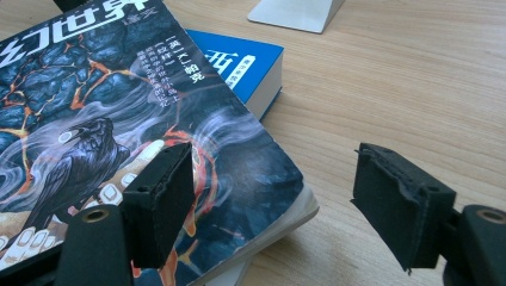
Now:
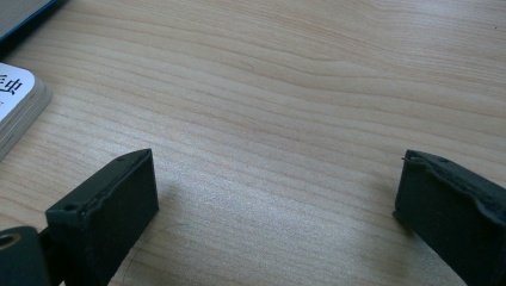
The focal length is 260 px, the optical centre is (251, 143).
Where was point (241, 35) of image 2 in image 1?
[433, 134]
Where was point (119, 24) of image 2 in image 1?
[323, 118]
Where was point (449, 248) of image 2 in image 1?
on the gripper
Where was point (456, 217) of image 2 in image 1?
on the gripper
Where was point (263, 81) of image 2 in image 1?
[465, 181]
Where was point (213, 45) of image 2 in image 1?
[409, 143]
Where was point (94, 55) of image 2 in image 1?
[311, 144]
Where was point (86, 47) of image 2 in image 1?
[302, 136]
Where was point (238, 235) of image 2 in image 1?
out of view
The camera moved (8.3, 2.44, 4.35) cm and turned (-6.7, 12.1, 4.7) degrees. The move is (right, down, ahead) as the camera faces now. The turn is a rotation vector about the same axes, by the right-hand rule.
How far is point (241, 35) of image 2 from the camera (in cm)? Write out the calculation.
Match in image 1: (433, 134)
Lens distortion: small
Corrected for the turn = (433, 134) rotated by (6.7, -12.1, -4.7) degrees = (360, 95)
Disparity in x = 360 - 241 = 119 px
Pixels from centre = 360 - 251 = 109 px
Depth = (focal length × move right - pixels from centre × move ahead) / disparity = (260 × 8.3 - 109 × 4.35) / 119 = (2158 - 474.15) / 119 = 1683.85 / 119 = 14.1 cm
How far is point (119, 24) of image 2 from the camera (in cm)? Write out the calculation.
Match in image 1: (323, 118)
Lens distortion: small
Corrected for the turn = (323, 118) rotated by (6.7, -12.1, -4.7) degrees = (264, 85)
Disparity in x = 264 - 119 = 145 px
Pixels from centre = 264 - 251 = 13 px
Depth = (focal length × move right - pixels from centre × move ahead) / disparity = (260 × 8.3 - 13 × 4.35) / 145 = (2158 - 56.55) / 145 = 2101.45 / 145 = 14.5 cm
